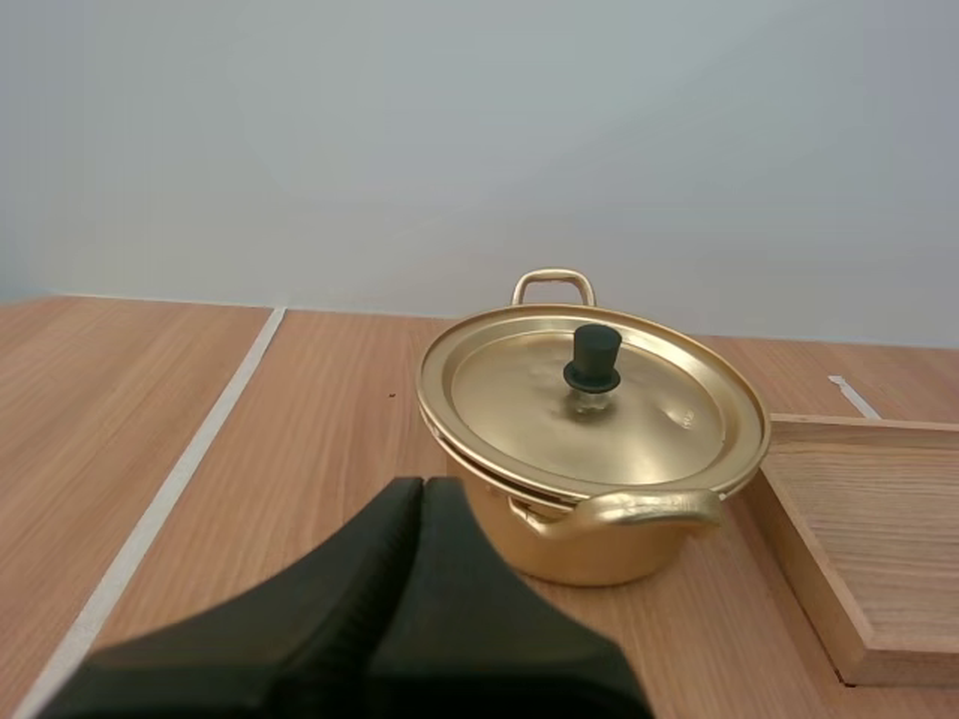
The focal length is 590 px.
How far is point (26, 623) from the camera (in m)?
0.236
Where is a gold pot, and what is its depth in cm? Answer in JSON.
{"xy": [597, 433], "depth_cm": 25.3}
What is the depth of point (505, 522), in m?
0.249
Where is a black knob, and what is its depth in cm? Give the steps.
Pixel: (591, 373)
Edge pixels: (591, 393), (593, 324)
Span in the image = √((593 − 591)² + (393 − 324)²) = 69 px
True span ≈ 3.3 cm
Depth = focal length × true span / span in the image = 590 × 3.3 / 69 = 28.2 cm
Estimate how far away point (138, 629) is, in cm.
23.7
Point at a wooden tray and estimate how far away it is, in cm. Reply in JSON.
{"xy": [854, 498], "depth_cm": 32.5}
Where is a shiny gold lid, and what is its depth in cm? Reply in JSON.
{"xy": [681, 426], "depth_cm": 26.6}
